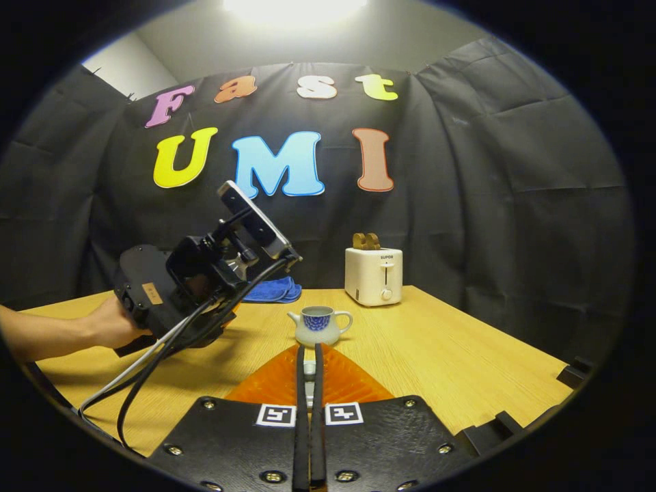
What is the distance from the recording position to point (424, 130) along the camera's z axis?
0.796m

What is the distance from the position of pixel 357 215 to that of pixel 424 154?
0.446 m

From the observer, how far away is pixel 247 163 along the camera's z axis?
0.749 metres

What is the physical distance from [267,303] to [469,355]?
54.3 cm

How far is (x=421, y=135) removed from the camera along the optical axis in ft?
2.635

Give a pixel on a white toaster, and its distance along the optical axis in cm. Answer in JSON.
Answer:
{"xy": [374, 275], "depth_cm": 55.1}

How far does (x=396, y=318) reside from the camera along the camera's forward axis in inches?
18.06

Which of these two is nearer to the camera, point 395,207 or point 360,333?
point 360,333

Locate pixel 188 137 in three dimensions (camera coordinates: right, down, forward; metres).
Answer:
(-0.613, -0.571, 0.721)

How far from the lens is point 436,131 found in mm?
764

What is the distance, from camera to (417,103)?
807 mm

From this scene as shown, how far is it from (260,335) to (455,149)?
100.4 centimetres

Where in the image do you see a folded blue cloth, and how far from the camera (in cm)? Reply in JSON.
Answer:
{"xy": [272, 291], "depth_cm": 64.4}

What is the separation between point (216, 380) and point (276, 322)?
253 mm

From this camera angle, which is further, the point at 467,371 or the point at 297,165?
the point at 297,165

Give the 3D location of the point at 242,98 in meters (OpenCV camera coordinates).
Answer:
(-0.388, -0.830, 0.767)

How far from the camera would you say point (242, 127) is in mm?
755

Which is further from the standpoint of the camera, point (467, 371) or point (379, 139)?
point (379, 139)

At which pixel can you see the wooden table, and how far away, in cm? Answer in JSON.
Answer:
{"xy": [450, 355], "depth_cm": 25.5}

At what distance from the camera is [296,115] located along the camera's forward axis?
78.1cm
